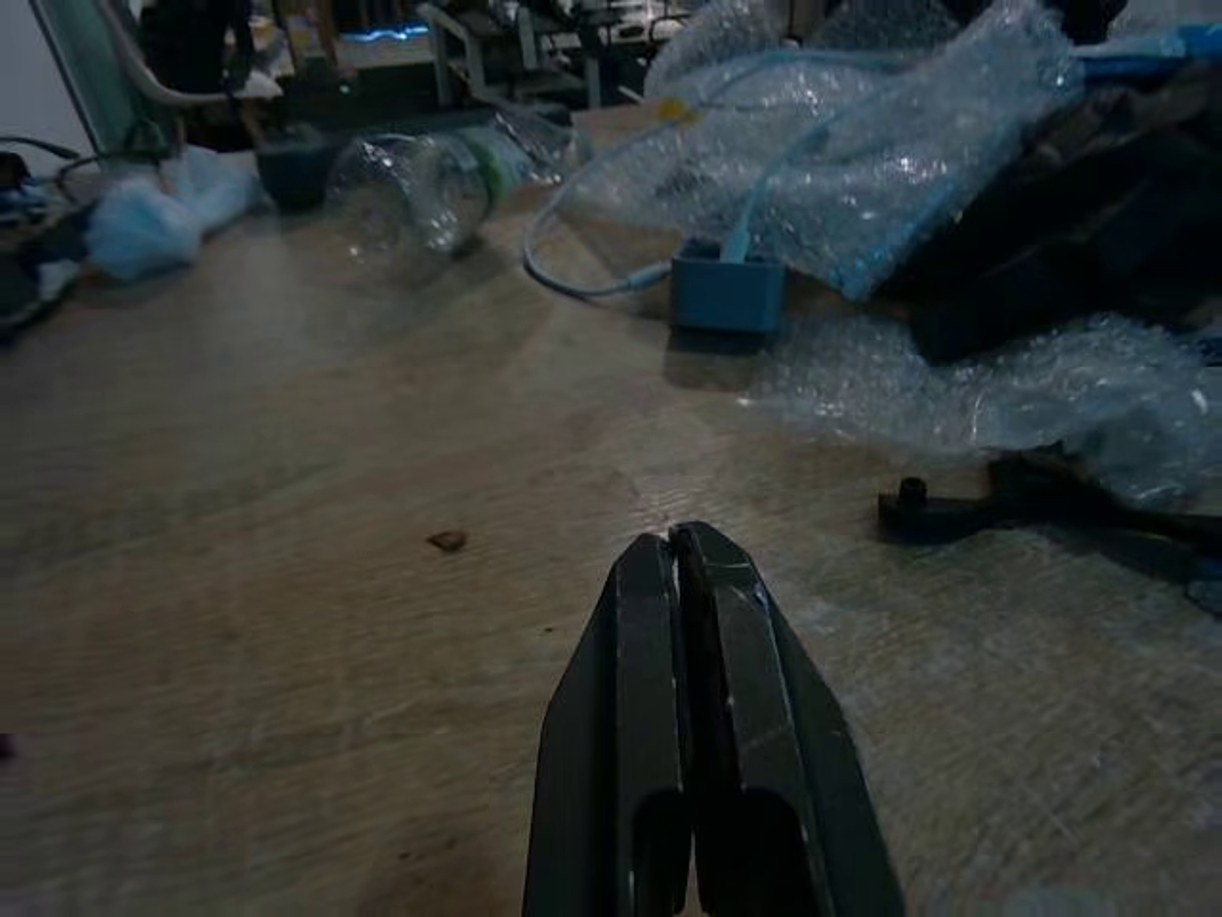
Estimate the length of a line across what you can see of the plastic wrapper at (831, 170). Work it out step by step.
True size ≈ 17.0 cm
Endpoints: (613, 218), (1027, 127)
Size in pixels = √((1027 - 613)² + (218 - 127)²) = 424 px
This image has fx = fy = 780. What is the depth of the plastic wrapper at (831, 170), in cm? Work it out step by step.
Depth = focal length · true size / size in pixels = 780 · 17.0 / 424 = 31.3 cm
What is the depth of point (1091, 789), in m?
0.156
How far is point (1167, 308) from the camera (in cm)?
24.0
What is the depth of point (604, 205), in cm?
37.4
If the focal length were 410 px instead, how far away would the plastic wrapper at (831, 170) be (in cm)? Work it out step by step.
Depth = focal length · true size / size in pixels = 410 · 17.0 / 424 = 16.4 cm
